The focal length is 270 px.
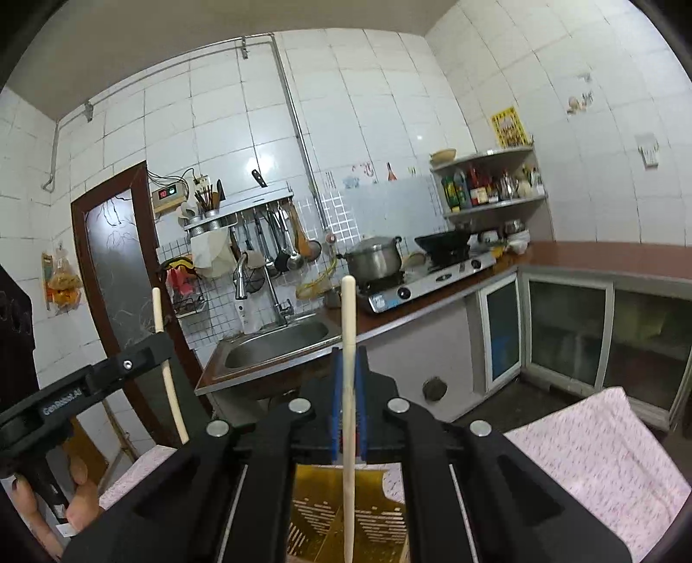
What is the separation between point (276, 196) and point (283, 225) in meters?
0.15

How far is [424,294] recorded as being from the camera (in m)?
1.10

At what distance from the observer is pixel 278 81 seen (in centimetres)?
127.4

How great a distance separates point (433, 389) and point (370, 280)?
23.10 inches

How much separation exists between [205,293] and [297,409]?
4.683 ft

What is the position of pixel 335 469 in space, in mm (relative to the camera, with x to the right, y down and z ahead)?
(-10, 169, 201)

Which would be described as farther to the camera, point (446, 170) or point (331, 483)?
point (446, 170)

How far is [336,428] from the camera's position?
6.7cm

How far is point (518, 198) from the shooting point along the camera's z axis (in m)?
1.33

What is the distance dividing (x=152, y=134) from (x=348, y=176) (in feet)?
4.13

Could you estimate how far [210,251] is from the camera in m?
1.13

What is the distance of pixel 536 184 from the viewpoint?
4.195ft

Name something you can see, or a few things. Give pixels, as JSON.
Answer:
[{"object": "pink patterned cloth", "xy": [606, 454]}]

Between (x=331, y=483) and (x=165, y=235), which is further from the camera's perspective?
(x=165, y=235)

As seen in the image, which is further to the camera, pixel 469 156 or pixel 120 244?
pixel 469 156

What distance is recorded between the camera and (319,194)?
141.4 cm

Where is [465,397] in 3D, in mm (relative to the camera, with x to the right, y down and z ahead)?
(626, 597, 1221)

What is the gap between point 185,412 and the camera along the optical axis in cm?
129.9
